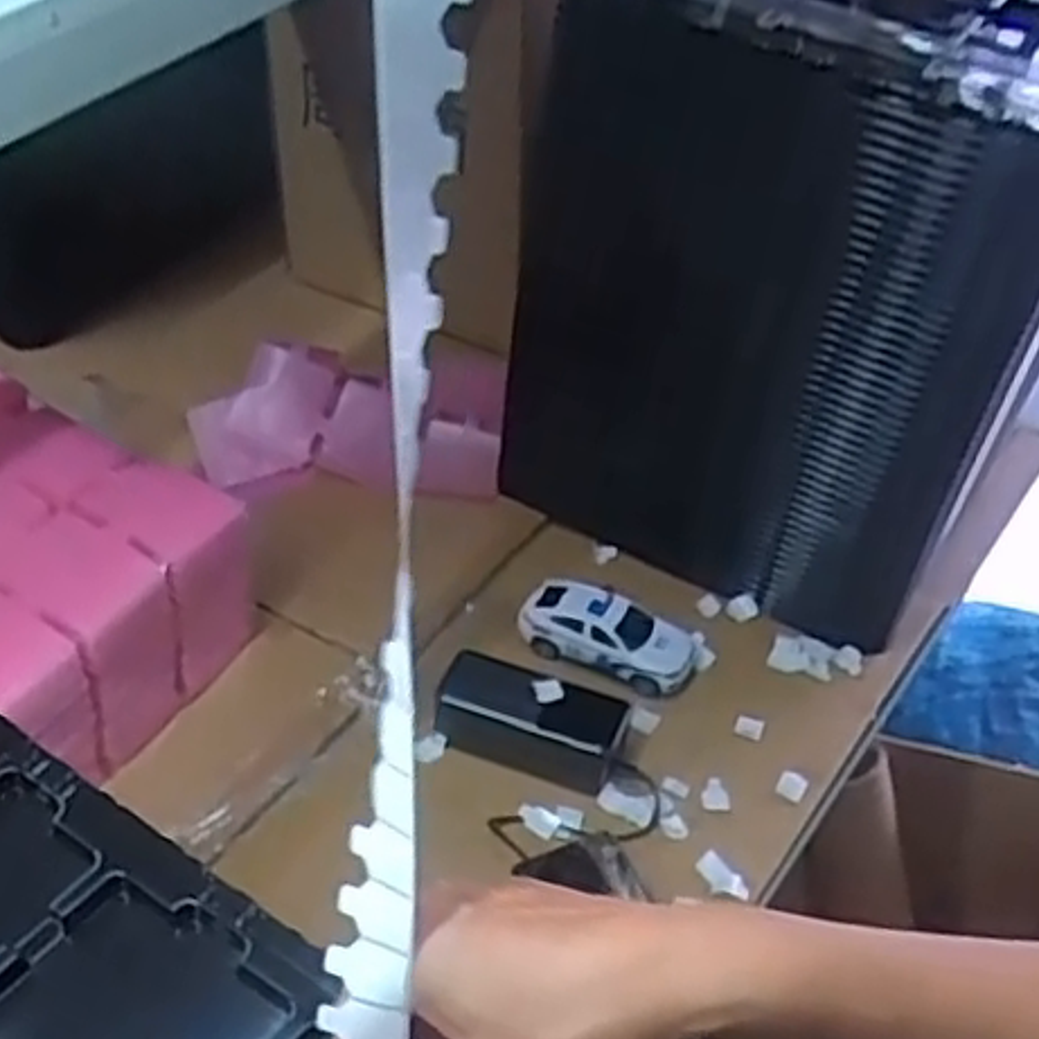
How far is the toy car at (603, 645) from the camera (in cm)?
96.8
